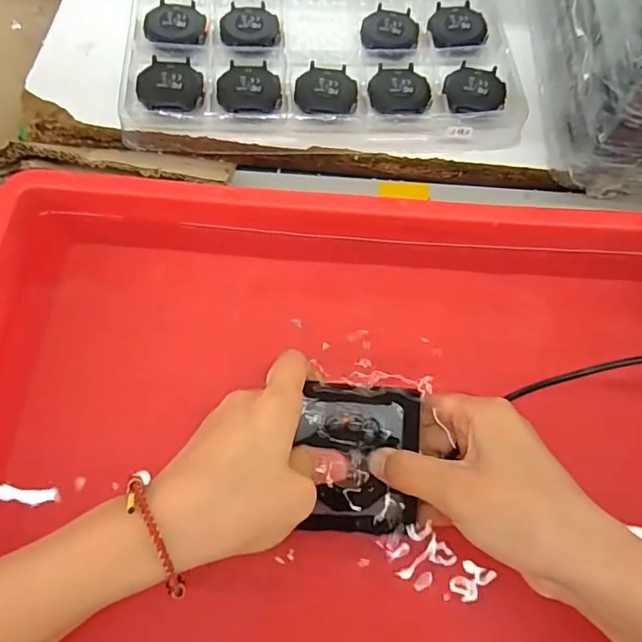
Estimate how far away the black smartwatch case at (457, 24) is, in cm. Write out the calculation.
Endpoints: (427, 25), (487, 25)
Actual span ≈ 5.1 cm
Apparent span = 487 - 427 = 60 px
Focal length ≈ 510 px
Depth = focal length · actual span / apparent span = 510 · 5.1 / 60 = 43.4 cm
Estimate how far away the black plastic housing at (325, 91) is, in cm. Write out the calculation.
Endpoints: (294, 88), (357, 88)
Actual span ≈ 4.9 cm
Apparent span = 357 - 294 = 63 px
Depth = focal length · actual span / apparent span = 510 · 4.9 / 63 = 39.7 cm
